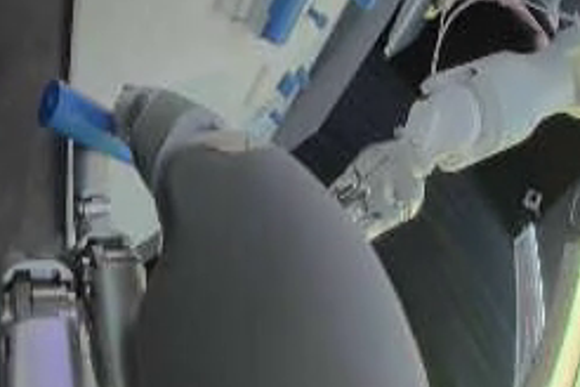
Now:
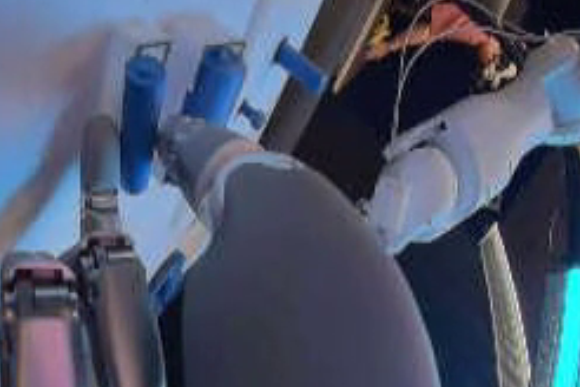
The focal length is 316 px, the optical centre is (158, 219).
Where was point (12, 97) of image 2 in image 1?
out of view
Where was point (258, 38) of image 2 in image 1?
out of view
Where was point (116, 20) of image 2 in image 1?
out of view
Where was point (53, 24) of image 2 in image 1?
out of view
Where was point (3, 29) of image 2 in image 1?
out of view
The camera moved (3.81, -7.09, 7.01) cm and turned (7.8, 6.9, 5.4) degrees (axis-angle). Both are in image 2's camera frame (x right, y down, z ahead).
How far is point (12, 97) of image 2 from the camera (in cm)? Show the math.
Match in image 1: out of view, so can't triangulate
Depth by eye ~ 9.2 cm
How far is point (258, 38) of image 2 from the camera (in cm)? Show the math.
Match in image 1: out of view, so can't triangulate
Depth by eye ~ 19.5 cm
